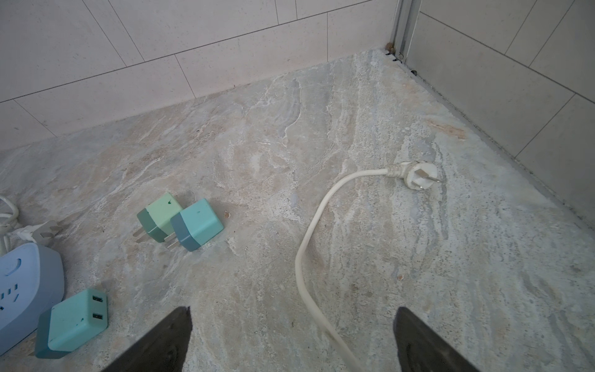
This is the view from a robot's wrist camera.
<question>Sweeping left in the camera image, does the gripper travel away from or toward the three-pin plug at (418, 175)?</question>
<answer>away from</answer>
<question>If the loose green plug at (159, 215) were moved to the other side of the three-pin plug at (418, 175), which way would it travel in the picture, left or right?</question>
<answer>right</answer>
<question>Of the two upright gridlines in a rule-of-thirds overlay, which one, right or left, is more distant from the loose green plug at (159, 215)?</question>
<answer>right</answer>
